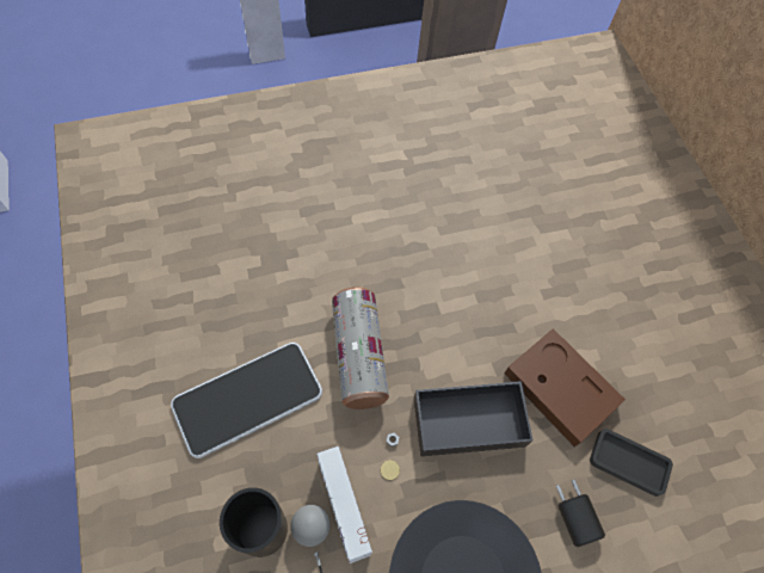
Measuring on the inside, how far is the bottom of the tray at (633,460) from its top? Around 0.008 m.
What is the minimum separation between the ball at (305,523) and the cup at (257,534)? Around 0.004 m.
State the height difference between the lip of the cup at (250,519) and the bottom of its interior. Around 0.086 m.
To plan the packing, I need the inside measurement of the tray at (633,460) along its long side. Around 0.075 m.
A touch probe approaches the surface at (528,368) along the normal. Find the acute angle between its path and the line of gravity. Around 0 deg.
